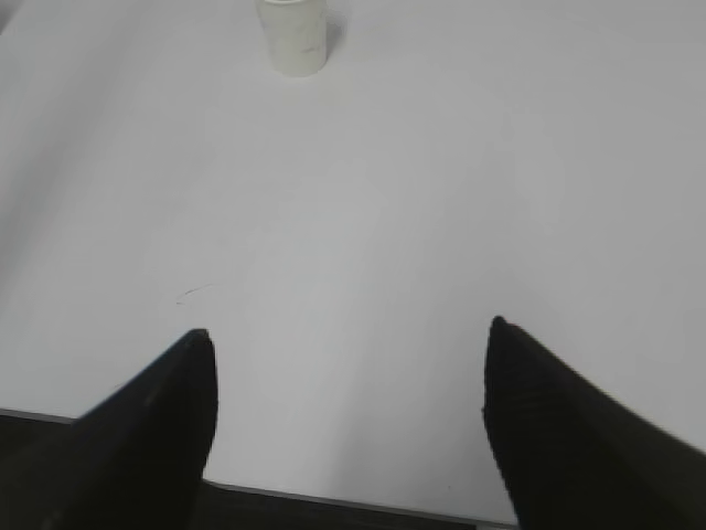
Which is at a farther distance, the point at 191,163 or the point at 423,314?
the point at 191,163

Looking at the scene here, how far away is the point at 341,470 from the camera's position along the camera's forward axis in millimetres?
317

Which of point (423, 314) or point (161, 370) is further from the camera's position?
point (423, 314)

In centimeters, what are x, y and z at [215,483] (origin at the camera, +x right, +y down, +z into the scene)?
(-8.1, 13.8, 31.5)

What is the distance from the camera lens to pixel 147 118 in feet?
1.612

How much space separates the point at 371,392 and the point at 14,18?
1.848 feet

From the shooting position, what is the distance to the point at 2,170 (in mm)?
459

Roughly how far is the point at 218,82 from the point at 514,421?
1.582ft

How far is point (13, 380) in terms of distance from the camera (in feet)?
1.160

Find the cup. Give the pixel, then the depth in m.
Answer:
(292, 35), 0.473 m

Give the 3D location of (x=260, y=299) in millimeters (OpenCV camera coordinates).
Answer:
(-67, 39, 383)

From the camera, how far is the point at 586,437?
0.080 metres

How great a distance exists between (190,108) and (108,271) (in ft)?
0.579

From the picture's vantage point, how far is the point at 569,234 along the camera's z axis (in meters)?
0.408

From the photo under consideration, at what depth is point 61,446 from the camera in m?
0.074

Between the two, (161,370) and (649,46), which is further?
(649,46)

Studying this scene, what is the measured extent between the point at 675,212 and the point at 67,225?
1.536 feet

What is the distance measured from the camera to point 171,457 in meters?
0.090
